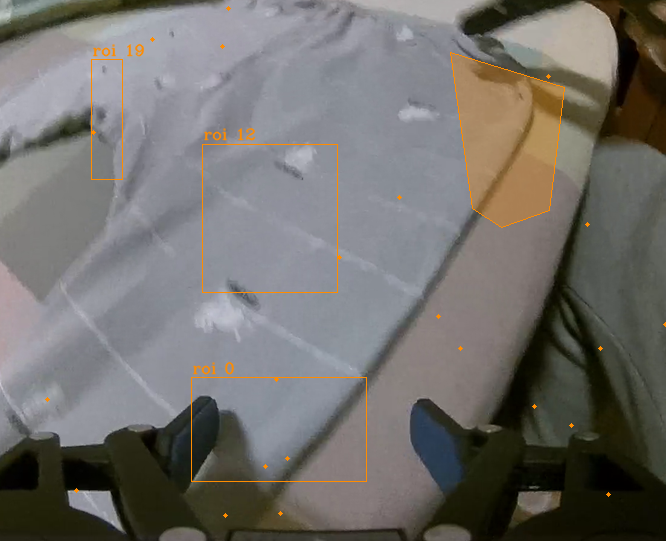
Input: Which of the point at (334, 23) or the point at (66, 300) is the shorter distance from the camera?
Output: the point at (66, 300)
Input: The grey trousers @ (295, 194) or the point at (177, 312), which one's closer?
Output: the point at (177, 312)
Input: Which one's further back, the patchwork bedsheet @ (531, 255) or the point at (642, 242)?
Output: the point at (642, 242)
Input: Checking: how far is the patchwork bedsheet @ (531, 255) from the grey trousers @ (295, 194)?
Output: roughly 12.7 cm
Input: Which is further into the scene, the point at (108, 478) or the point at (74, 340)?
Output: the point at (74, 340)
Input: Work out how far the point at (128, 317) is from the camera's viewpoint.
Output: roughly 18.5 cm
